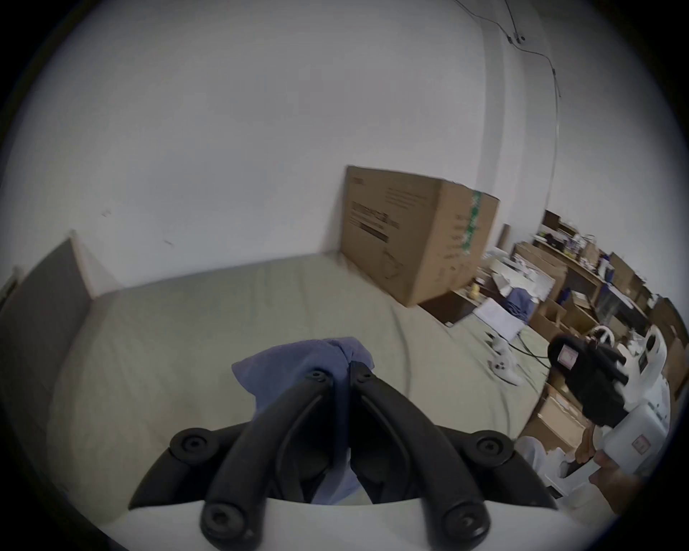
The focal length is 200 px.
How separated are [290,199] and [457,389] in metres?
1.026

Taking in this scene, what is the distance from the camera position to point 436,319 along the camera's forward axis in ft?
2.342

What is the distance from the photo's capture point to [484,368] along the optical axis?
508 mm

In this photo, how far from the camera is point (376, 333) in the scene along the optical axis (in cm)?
63.0

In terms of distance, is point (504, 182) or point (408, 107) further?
point (504, 182)

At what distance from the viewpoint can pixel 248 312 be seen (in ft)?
2.118

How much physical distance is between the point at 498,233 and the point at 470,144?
1.299m

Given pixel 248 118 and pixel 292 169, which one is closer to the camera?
pixel 248 118

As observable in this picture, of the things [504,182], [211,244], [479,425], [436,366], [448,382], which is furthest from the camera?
[504,182]

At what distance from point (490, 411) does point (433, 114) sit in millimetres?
1643

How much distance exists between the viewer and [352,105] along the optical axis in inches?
32.14

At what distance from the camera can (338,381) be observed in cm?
9.4

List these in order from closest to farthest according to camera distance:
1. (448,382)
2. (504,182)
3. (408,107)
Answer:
(448,382), (408,107), (504,182)

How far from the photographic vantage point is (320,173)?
947mm

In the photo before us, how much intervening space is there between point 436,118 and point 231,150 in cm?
132.6

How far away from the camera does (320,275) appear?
925mm

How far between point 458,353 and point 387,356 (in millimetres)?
247

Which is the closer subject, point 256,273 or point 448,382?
point 448,382

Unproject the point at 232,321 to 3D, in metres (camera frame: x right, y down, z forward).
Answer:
(-0.370, 0.148, 0.596)

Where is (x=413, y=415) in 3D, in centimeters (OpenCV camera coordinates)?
(2.5, 5.0, 6.0)

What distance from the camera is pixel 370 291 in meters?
0.848

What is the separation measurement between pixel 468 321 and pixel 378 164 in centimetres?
96.0

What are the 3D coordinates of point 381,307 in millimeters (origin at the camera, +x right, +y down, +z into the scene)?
(138, 119, 752)
